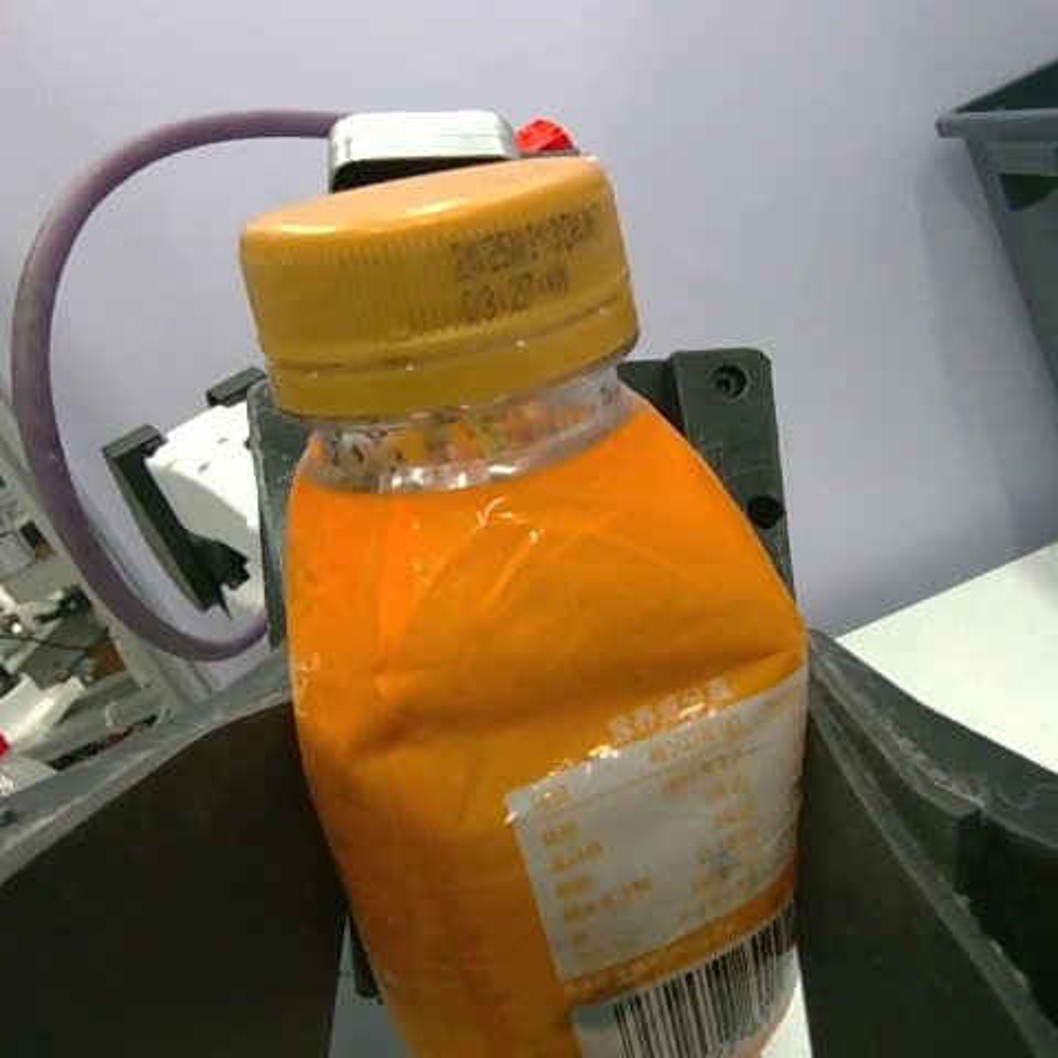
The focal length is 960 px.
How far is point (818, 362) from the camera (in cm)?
72.6
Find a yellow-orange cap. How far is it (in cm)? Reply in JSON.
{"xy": [439, 285], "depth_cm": 8.7}
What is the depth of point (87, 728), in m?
1.282
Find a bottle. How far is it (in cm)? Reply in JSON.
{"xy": [549, 638], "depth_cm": 9.4}
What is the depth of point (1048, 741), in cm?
58.6
